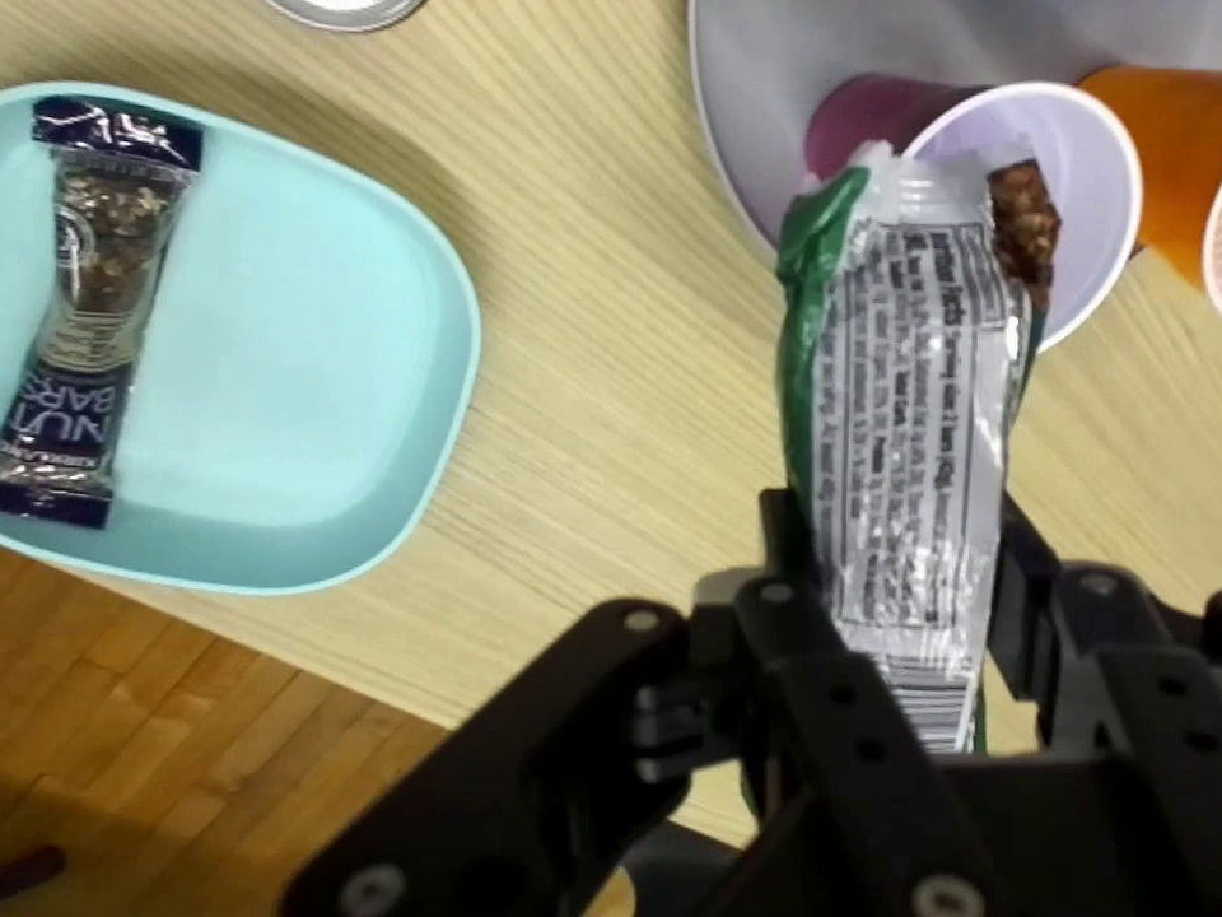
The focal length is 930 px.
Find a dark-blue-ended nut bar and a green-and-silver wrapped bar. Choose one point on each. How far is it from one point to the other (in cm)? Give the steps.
Dark-blue-ended nut bar: pixel (103, 299), depth ≈ 33.3 cm
Green-and-silver wrapped bar: pixel (913, 381), depth ≈ 12.9 cm
Gap across the image ≈ 24.9 cm
Depth gap = 33.3 − 12.9 = 20.4 cm
Total distance = √(gap across the image² + depth gap²) = √(24.9² + 20.4²) = 32.2 cm
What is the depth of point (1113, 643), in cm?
11.0
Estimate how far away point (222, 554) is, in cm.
39.4
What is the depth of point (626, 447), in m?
0.434
